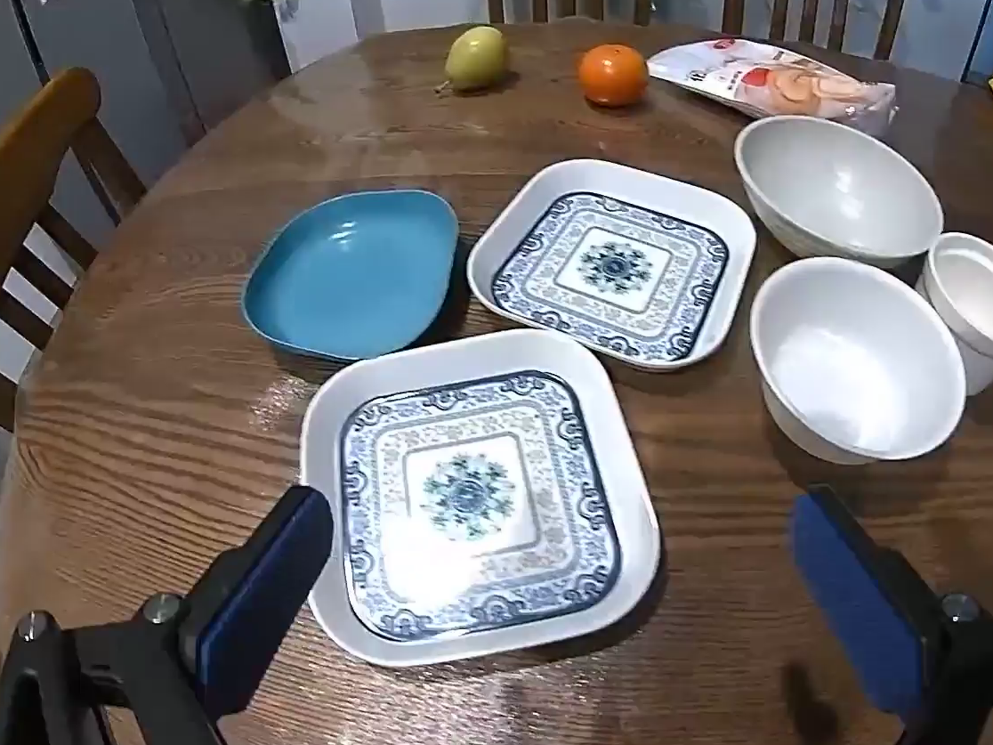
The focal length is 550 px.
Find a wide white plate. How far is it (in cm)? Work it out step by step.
Position in the image: (632, 262)
Edge pixels: (501, 213), (737, 303)
Size in the image = √((737 - 501)² + (303 - 213)²) = 253 px
Real size ≈ 15.0 cm
Depth = focal length · real size / size in the image = 550 · 15.0 / 253 = 32.6 cm
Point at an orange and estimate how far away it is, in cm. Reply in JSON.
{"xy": [611, 72], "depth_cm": 41.2}
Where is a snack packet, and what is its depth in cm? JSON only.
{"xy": [760, 80], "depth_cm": 40.9}
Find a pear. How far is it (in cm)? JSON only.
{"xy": [478, 56], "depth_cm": 43.6}
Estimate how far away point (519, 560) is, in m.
0.217
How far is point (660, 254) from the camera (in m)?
0.327
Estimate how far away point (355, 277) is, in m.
0.314
